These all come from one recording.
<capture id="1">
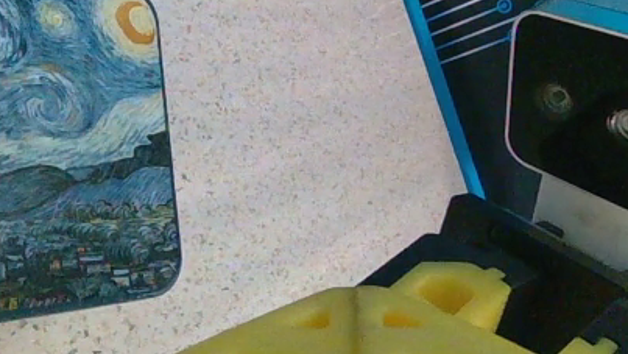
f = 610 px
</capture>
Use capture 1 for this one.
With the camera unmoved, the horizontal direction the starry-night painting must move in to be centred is right.
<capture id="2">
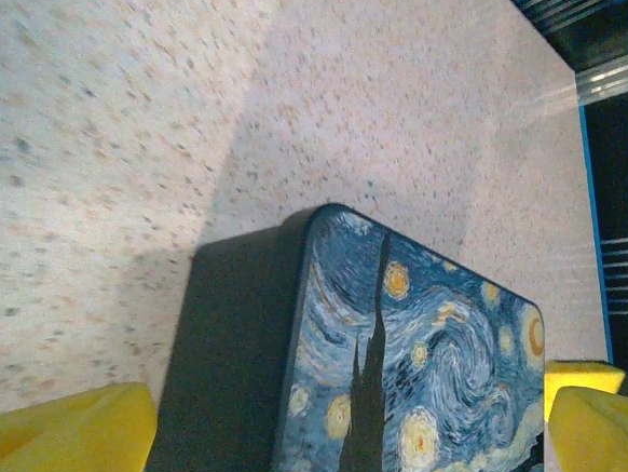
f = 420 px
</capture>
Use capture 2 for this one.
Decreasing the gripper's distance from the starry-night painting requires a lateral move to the right.
